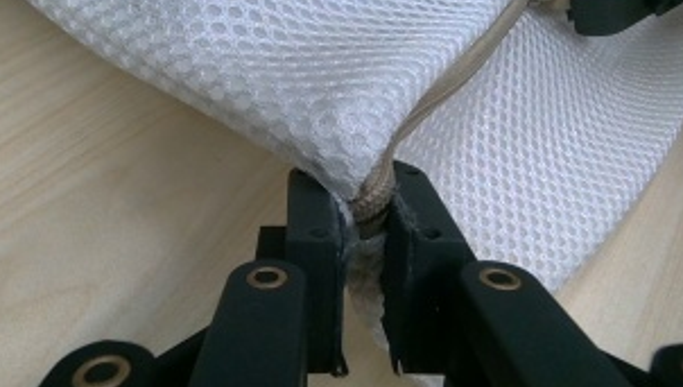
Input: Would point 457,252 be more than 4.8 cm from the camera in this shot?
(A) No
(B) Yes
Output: B
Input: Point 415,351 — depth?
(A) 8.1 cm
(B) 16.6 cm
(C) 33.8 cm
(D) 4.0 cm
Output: A
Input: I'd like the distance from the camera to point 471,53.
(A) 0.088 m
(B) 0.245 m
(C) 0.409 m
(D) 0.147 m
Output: D
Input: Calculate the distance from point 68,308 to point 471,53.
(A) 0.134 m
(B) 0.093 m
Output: A
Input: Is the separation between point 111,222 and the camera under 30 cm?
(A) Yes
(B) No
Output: A
